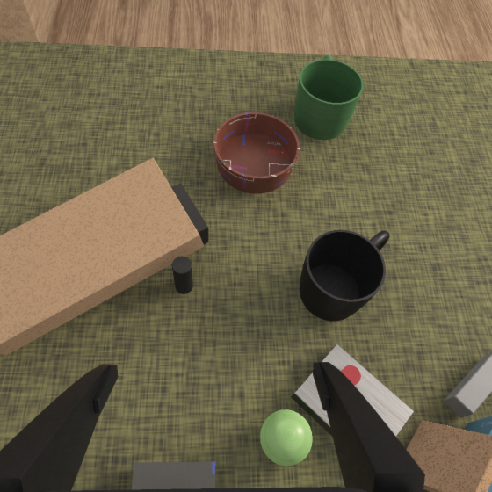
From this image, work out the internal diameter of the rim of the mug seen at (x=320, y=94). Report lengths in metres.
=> 0.071 m.
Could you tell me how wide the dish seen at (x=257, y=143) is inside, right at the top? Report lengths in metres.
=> 0.091 m.
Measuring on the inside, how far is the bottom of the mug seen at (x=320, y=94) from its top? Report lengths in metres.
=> 0.059 m.
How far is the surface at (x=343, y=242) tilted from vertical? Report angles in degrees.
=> 3°.
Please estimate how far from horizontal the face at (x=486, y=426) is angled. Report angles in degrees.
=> 90°.
